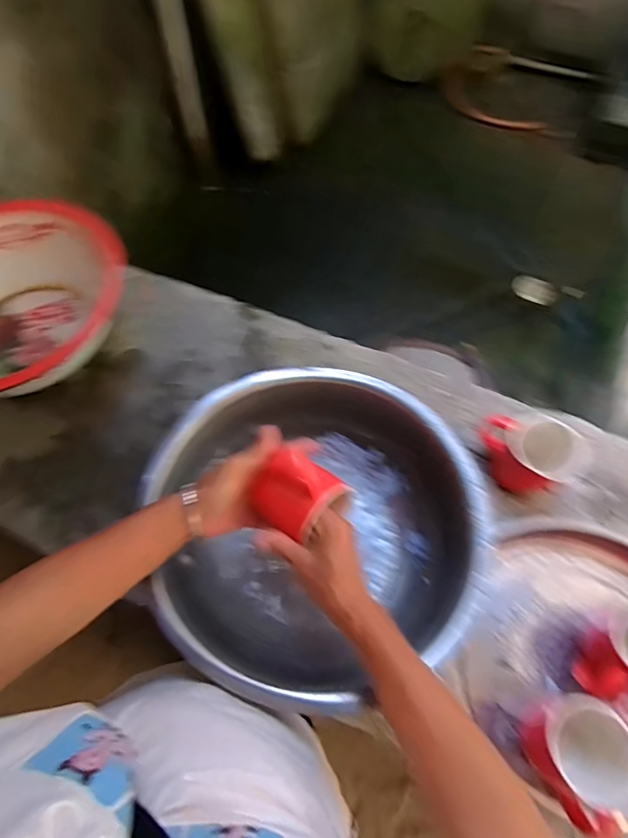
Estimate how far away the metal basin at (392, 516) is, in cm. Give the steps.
Edges: (137, 500), (491, 500)
Physical size ~ 41.6 cm
Size in the image = 491 - 137 = 354 px
Focal length ~ 460 px
Depth = focal length * physical size / size in the image = 460 * 41.6 / 354 = 54.1 cm
